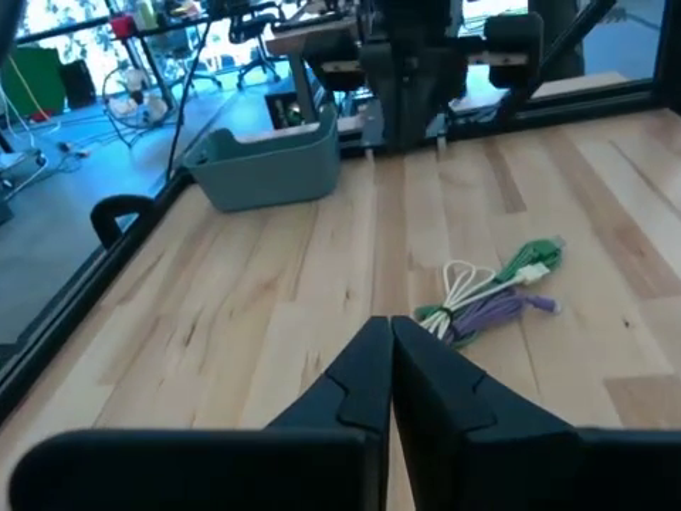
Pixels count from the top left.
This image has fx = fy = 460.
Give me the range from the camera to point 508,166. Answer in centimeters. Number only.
59.5

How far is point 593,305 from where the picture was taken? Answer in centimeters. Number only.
37.2

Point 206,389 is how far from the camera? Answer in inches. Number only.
15.5

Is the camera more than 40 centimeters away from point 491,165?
Yep.

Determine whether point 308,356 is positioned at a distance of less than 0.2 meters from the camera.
Nope.

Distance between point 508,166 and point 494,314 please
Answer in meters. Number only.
0.288

